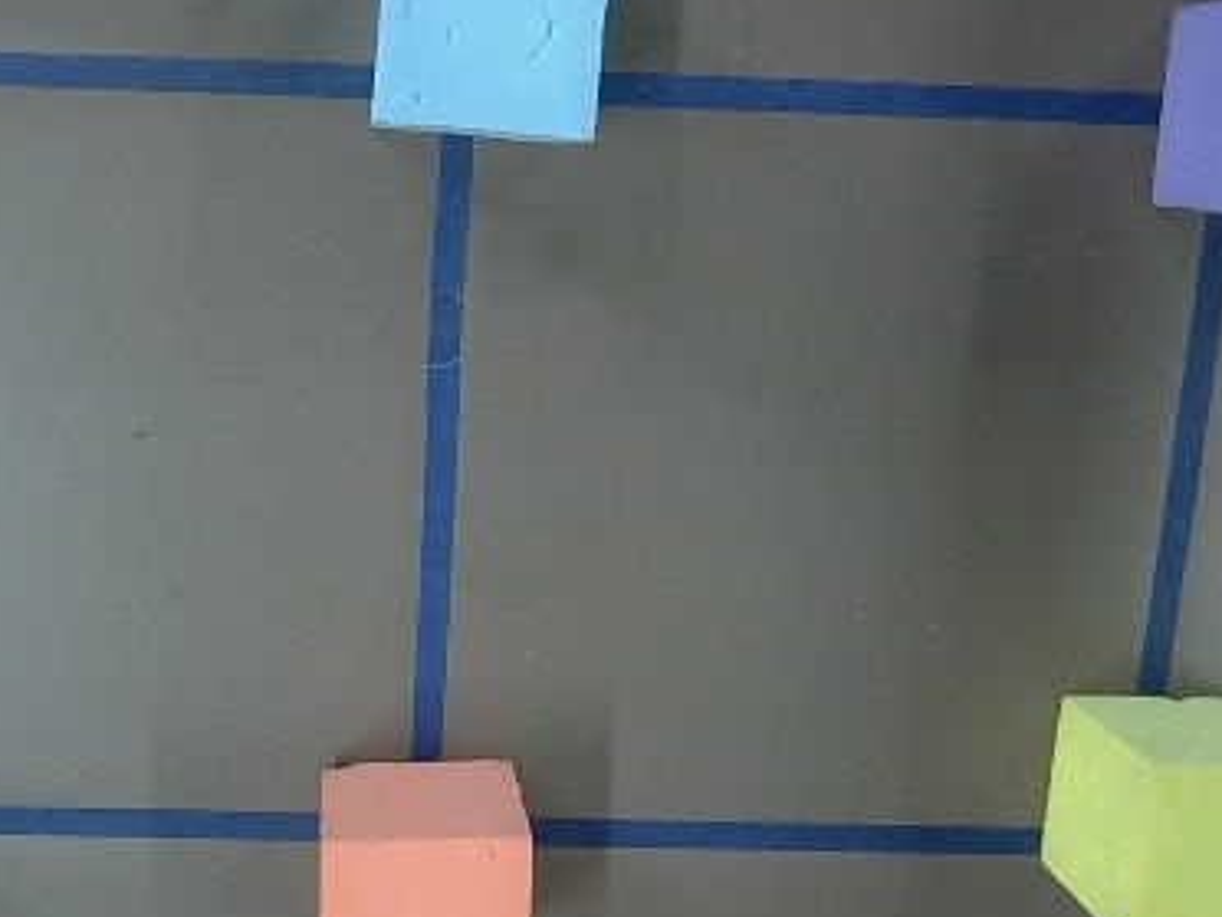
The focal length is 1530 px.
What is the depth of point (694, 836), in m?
0.50
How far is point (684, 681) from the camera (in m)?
0.49
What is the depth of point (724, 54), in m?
0.45
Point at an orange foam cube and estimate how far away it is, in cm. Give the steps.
Location: (428, 843)
Edges: (323, 893), (530, 893)
Size in the image = 530 - 323 = 207 px
Physical size ~ 5.9 cm
Distance from the camera = focal length * physical size / size in the image = 1530 * 5.9 / 207 = 43.6 cm
